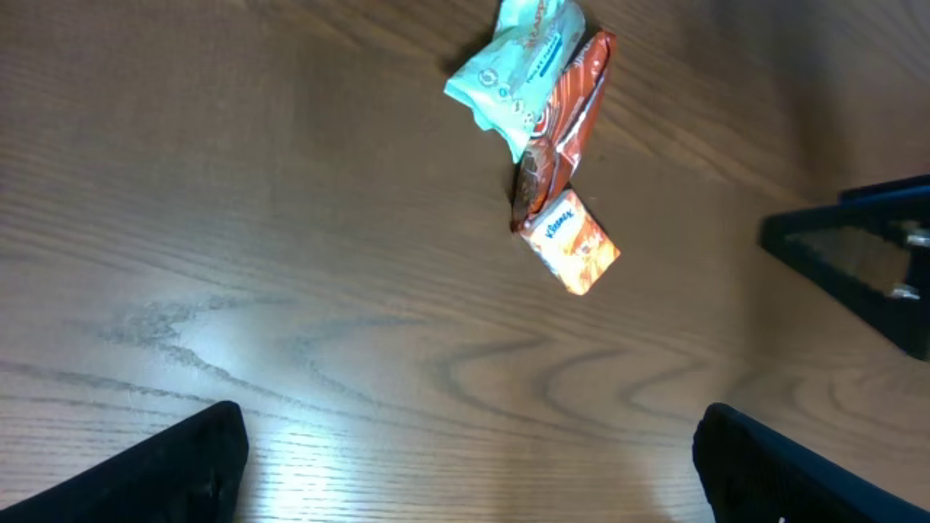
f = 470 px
fingertips to the orange-and-white packet at (573, 246)	11.7 in
TCP approach offset of the red wrapper at (550, 160)	11.4 in
the red wrapper at (550, 160) horizontal offset from tool tip	Right: 2.5 in
